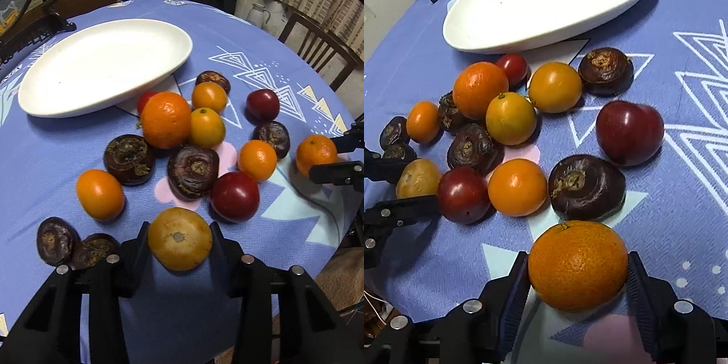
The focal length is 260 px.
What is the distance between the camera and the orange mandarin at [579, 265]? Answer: Around 9.5 cm.
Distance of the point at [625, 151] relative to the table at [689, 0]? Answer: About 20.6 cm, straight-line.
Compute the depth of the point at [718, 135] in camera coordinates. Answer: Its depth is about 13.7 cm.
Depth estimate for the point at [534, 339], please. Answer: About 12.2 cm from the camera.
